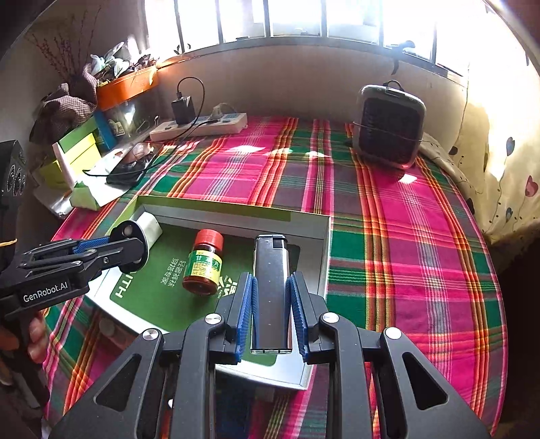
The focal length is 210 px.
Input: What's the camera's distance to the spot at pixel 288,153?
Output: 13.2in
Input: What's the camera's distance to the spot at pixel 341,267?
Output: 7.5in
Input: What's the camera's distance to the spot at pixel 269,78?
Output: 17.3in
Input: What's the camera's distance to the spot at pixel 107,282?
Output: 7.3in
